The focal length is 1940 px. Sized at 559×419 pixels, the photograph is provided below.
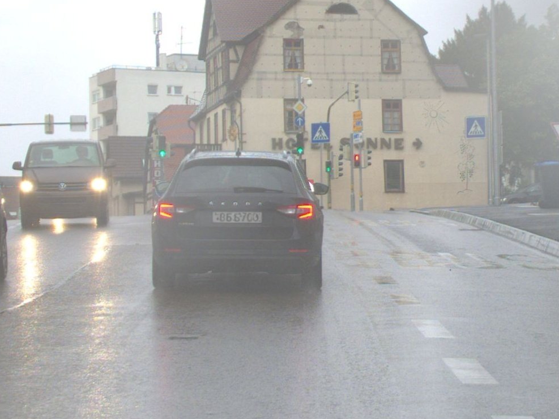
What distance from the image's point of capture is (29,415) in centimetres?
1096

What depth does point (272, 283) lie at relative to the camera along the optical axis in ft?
63.5

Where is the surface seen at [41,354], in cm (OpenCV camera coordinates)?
(-171, 104, 1410)

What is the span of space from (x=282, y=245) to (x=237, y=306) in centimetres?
119

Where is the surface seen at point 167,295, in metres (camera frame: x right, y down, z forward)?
(-1.11, 0.85, 19.40)

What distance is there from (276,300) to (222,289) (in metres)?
1.04

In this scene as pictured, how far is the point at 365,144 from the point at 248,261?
2363 inches

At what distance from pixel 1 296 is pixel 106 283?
1.63m

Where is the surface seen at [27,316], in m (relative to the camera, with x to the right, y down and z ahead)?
(-2.26, 0.95, 17.53)

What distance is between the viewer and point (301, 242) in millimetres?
19130

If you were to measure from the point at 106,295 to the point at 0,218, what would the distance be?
1.38 metres

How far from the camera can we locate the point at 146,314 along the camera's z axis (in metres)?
17.4

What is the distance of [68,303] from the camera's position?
1885cm

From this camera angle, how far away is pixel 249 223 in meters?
19.1

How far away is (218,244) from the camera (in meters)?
19.1

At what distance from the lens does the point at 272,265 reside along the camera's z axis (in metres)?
19.3

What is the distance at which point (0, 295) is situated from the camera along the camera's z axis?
64.9ft
